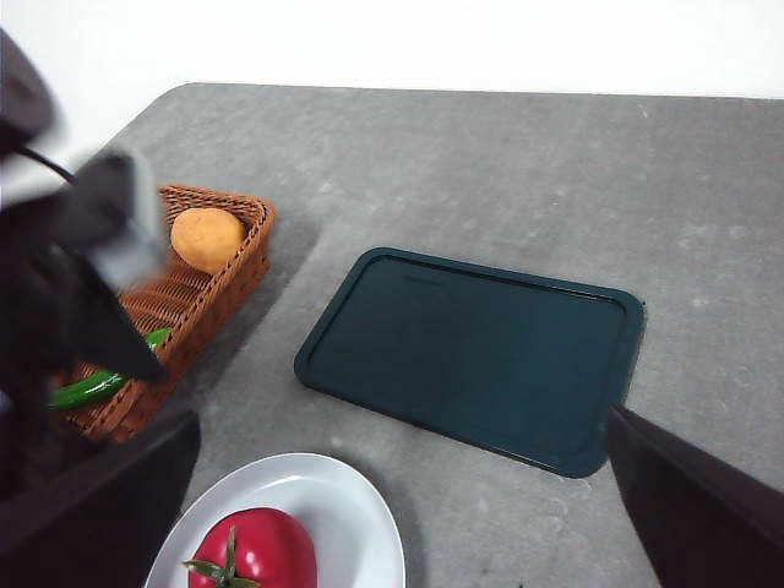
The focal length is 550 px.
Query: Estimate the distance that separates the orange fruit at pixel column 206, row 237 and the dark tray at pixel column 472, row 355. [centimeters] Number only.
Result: 28.3
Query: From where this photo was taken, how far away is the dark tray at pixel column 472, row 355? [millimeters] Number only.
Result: 457
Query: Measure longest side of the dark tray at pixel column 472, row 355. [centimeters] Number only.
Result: 27.0
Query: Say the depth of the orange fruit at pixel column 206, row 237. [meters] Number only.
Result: 0.540
